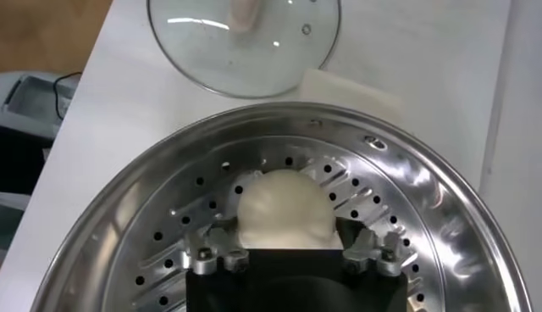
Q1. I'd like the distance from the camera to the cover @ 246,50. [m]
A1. roughly 0.410 metres

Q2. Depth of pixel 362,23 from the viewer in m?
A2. roughly 0.439 metres

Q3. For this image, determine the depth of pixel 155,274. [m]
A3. roughly 0.222 metres

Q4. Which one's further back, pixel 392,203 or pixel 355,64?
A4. pixel 355,64

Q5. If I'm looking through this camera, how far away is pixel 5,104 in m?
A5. roughly 0.850 metres

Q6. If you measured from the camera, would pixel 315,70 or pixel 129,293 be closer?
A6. pixel 129,293

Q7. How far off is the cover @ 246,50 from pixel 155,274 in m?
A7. roughly 0.319 metres

